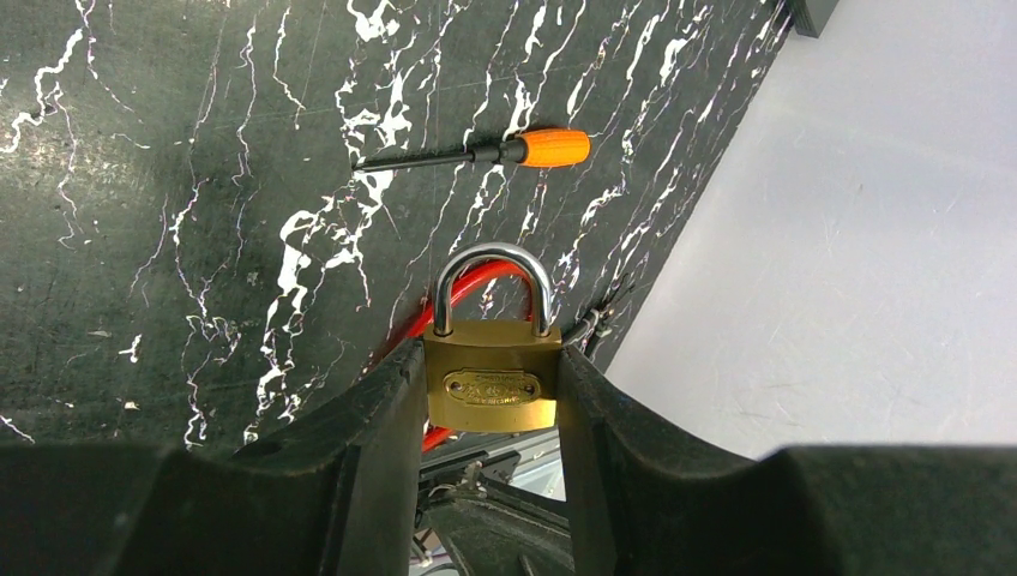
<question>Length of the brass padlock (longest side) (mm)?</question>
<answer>51 mm</answer>
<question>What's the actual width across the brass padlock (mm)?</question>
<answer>36 mm</answer>
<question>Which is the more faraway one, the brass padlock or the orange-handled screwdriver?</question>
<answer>the orange-handled screwdriver</answer>
